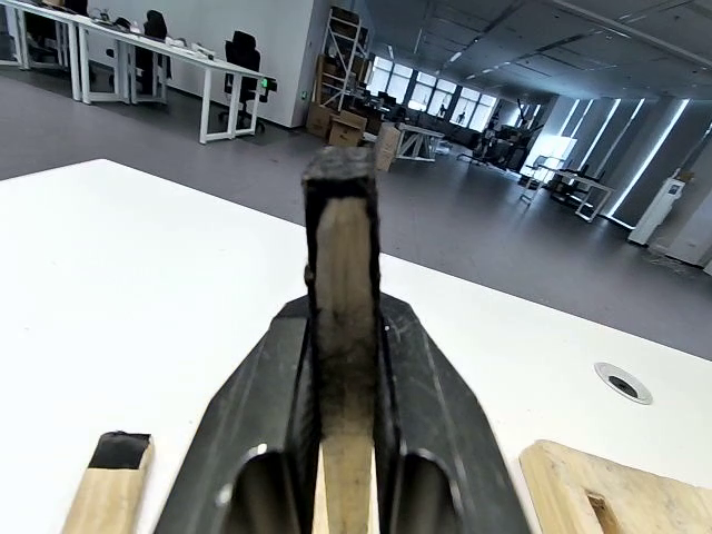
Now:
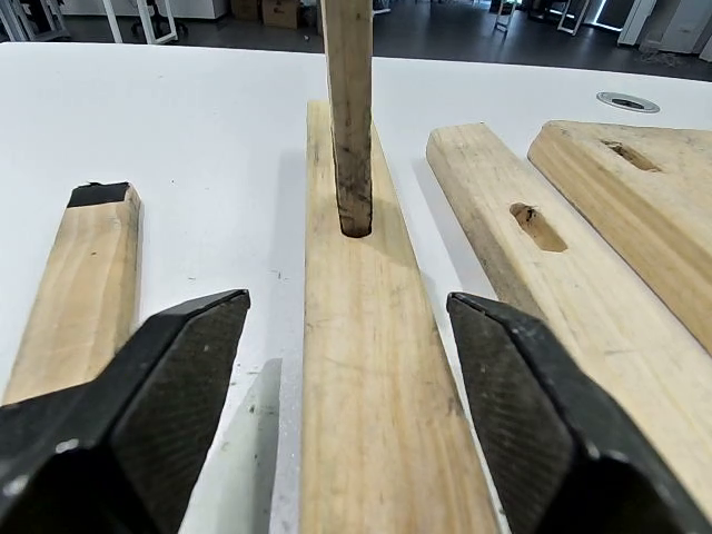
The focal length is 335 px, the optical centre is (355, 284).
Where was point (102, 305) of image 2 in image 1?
out of view
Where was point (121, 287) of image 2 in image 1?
out of view
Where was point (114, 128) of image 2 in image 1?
[164, 319]
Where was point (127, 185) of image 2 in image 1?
[147, 440]
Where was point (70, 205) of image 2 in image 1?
[91, 464]
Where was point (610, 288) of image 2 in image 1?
out of view
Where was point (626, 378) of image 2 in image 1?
out of view
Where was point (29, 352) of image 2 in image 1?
out of view
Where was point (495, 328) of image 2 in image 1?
out of view
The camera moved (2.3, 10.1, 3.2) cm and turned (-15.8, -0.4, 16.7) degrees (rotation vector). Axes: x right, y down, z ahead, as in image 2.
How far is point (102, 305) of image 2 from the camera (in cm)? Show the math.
In image 1: out of view, so can't triangulate
Depth ≈ 10.4 cm
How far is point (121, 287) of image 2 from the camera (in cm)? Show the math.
In image 1: out of view, so can't triangulate
Depth ≈ 11.3 cm
